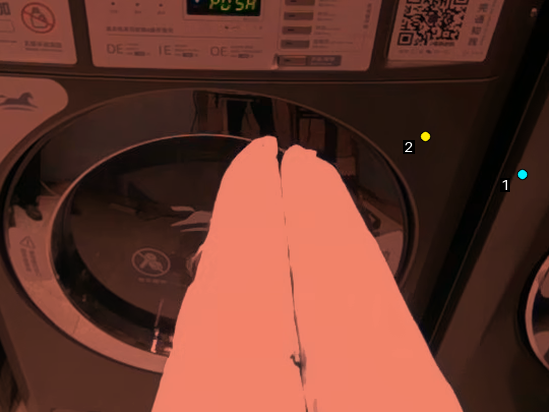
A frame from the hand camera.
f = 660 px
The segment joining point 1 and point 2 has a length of 13.9 cm.
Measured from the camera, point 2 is 77.2 cm away.
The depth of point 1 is 82.1 cm.
